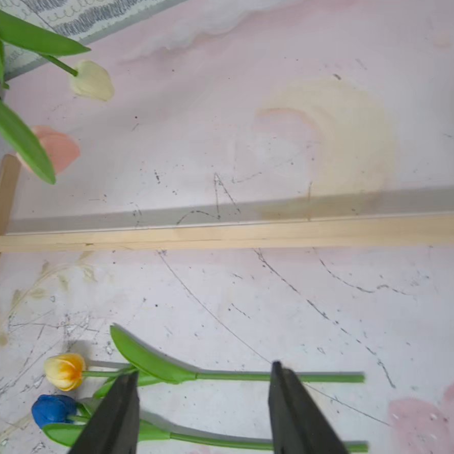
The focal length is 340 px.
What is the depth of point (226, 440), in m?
0.289
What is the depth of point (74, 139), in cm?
50.9
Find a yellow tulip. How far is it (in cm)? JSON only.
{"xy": [67, 365], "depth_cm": 35.5}
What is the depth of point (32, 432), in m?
0.382
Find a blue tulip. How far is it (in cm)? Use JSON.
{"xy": [53, 408], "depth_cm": 34.1}
